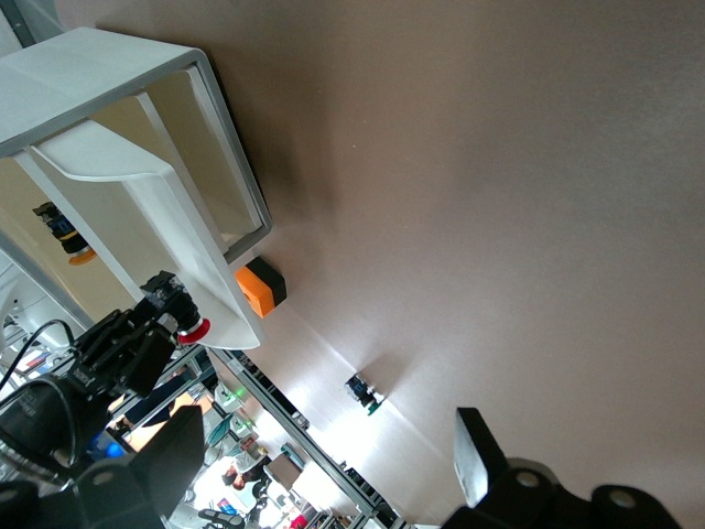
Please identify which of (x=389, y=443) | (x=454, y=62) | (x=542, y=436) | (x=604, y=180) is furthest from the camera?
(x=389, y=443)

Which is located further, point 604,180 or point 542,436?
point 542,436

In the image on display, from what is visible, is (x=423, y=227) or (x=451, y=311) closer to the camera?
(x=423, y=227)

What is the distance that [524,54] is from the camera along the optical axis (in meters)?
0.255

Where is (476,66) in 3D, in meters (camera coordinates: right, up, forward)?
(0.080, 0.134, 0.281)

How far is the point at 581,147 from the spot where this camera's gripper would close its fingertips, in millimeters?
228

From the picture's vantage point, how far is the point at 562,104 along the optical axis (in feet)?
0.845

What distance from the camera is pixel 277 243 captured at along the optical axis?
0.709m

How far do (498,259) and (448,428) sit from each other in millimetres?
408

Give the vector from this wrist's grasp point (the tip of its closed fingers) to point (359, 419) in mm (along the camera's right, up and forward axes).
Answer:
(19, -302, 871)

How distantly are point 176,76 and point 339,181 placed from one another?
24.5 centimetres

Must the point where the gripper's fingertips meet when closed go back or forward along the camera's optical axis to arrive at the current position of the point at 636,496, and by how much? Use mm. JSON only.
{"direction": "back", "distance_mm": 70}

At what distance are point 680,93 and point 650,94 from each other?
0.013 metres

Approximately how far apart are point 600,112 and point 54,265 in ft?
2.016

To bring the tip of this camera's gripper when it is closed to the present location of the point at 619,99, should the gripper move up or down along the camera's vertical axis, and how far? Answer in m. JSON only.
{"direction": "up", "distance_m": 0.156}

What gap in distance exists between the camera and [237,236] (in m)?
0.671

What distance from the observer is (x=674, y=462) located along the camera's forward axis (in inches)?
14.87

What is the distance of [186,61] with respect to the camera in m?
0.477

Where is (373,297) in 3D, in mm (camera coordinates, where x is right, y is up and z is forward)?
(25, -38, 587)

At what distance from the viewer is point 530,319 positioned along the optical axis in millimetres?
395

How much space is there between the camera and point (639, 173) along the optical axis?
251 millimetres

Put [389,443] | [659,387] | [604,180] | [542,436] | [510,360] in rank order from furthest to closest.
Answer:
[389,443]
[542,436]
[510,360]
[659,387]
[604,180]

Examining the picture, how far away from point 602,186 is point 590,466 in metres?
0.354

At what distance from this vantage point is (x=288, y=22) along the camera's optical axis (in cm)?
37.7

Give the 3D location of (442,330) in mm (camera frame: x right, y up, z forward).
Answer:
(104, -73, 515)

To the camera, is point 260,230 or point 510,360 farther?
point 260,230

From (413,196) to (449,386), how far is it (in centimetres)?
30.7
